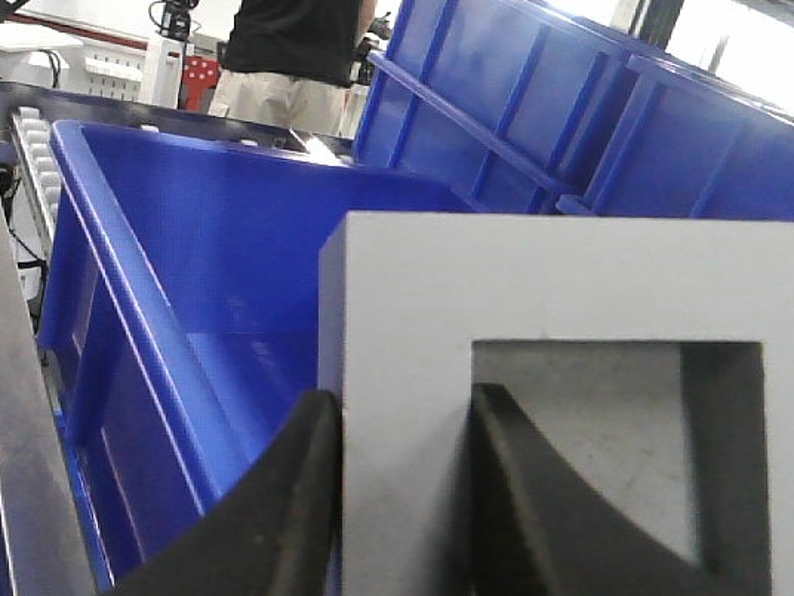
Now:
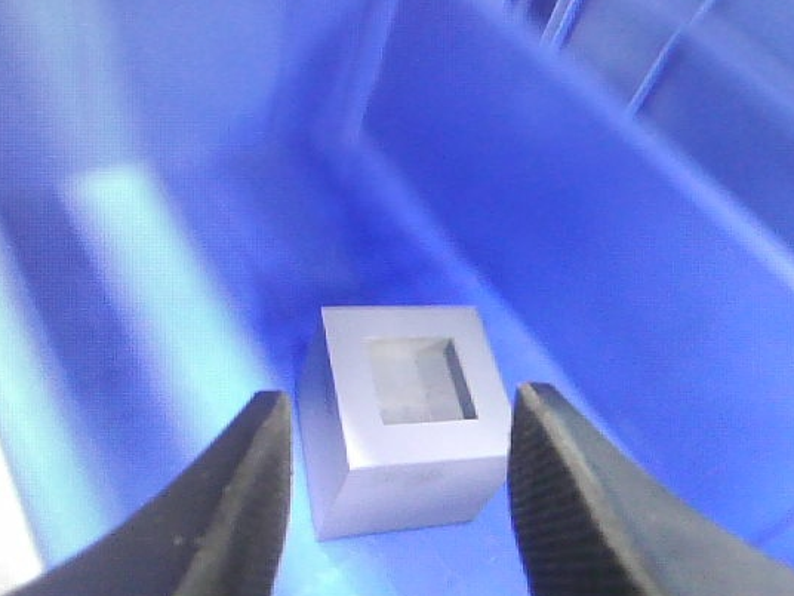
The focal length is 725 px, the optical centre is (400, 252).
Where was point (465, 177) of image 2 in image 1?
hidden
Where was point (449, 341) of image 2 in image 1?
hidden
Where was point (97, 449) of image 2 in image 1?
hidden
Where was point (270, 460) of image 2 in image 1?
on the gripper
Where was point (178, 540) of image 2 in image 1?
on the gripper
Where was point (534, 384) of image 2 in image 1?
moved
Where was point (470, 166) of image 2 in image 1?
hidden
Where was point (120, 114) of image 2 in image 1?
[207, 279]
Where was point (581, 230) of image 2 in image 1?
hidden
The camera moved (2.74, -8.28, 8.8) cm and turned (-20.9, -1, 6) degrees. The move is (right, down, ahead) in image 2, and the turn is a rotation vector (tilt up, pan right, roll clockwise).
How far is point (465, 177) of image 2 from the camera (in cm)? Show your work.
Match in image 1: hidden, so can't triangulate
Depth by eye ≈ 51.8 cm
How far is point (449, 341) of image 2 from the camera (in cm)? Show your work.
Match in image 1: hidden, so can't triangulate
Depth by eye ≈ 37.9 cm
